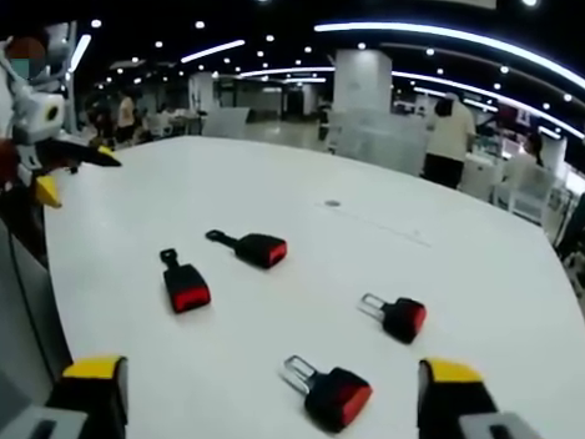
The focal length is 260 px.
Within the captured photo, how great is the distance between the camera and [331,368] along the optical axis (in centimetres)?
23.6

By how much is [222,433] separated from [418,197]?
0.816 m

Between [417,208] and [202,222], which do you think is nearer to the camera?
[202,222]

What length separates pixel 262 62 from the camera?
6.024 m

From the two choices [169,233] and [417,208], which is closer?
[169,233]

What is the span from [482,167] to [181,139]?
297.4 centimetres

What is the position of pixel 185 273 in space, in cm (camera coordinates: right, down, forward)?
(-14.0, 7.0, 31.9)

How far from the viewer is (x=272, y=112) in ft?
20.740

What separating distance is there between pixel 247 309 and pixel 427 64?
6.715m

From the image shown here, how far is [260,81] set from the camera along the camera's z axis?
613.9cm

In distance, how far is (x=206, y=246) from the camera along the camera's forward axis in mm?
433

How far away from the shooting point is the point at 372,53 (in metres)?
4.854

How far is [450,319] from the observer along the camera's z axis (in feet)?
0.995

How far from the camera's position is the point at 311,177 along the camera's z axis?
0.859 m

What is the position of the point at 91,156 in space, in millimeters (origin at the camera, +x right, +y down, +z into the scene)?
(-291, -103, 299)

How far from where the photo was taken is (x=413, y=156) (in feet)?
4.053

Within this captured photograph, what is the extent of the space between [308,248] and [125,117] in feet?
16.817

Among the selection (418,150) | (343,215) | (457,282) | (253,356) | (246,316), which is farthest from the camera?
(418,150)

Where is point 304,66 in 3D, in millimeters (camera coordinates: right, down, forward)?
(412, -3886, 5892)

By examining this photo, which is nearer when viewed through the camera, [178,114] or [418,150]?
[418,150]

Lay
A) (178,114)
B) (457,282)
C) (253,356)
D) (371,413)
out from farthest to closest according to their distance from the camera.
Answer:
(178,114) > (457,282) > (253,356) > (371,413)

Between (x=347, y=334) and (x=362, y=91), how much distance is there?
608.1 cm

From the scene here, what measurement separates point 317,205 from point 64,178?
1.152 m
